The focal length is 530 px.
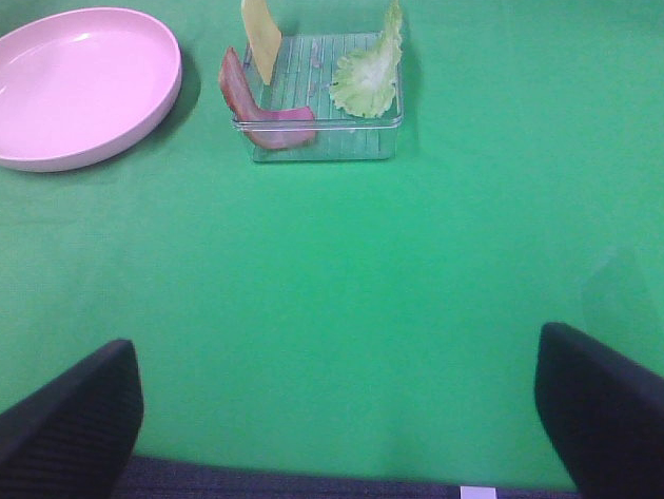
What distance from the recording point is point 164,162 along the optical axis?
0.450 meters

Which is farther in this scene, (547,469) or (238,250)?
(238,250)

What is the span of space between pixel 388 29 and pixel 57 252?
33.6 centimetres

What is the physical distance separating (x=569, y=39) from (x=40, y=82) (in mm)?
511

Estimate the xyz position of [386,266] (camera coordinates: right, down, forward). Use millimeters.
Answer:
(39, 12, 381)

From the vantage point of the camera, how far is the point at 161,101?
1.478 feet

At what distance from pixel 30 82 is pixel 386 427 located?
0.460 meters

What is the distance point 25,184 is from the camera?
447 mm

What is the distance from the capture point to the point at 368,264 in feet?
1.257

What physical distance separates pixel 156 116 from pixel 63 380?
1.290ft

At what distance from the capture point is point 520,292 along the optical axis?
0.363 m

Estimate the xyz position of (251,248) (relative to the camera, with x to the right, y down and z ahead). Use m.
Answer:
(-0.061, -0.001, 0.398)

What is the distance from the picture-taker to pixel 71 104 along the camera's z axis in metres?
0.488

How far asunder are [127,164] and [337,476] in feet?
1.005

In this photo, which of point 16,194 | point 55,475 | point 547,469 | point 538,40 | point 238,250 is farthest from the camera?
point 538,40

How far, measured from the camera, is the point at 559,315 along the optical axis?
35.2 centimetres

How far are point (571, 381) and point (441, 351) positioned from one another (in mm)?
243

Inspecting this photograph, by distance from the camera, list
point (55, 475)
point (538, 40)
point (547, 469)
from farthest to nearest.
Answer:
point (538, 40)
point (547, 469)
point (55, 475)

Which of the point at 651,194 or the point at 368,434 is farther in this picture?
the point at 651,194

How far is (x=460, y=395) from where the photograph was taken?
1.080 ft

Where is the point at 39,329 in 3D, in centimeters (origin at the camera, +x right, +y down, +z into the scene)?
(-20.4, 5.6, 37.3)

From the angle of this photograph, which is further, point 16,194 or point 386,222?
point 16,194

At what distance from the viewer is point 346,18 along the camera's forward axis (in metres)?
0.545
